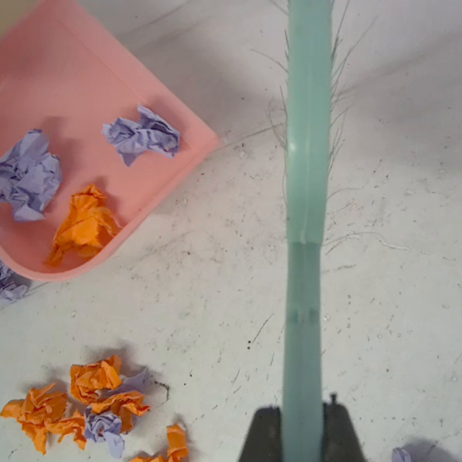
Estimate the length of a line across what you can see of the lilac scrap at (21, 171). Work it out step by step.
True size ≈ 4.0 cm
Endpoints: (5, 155), (50, 200)
Apparent size = √((50 − 5)² + (200 − 155)²) = 64 px
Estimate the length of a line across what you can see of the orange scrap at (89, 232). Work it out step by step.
True size ≈ 3.1 cm
Endpoints: (63, 221), (110, 241)
Apparent size = √((110 − 63)² + (241 − 221)²) = 51 px
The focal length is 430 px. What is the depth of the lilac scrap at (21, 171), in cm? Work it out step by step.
Distance = focal length × true size ÷ apparent size = 430 × 4.0 ÷ 64 = 26.9 cm
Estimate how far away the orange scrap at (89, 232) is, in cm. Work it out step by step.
Distance = focal length × true size ÷ apparent size = 430 × 3.1 ÷ 51 = 26.1 cm
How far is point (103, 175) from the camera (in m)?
0.284
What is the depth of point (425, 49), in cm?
31.4
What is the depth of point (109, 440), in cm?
26.5
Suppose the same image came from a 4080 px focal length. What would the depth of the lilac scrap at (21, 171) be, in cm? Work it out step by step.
Distance = focal length × true size ÷ apparent size = 4080 × 4.0 ÷ 64 = 255.0 cm
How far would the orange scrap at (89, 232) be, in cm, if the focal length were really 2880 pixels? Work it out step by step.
Distance = focal length × true size ÷ apparent size = 2880 × 3.1 ÷ 51 = 175.1 cm
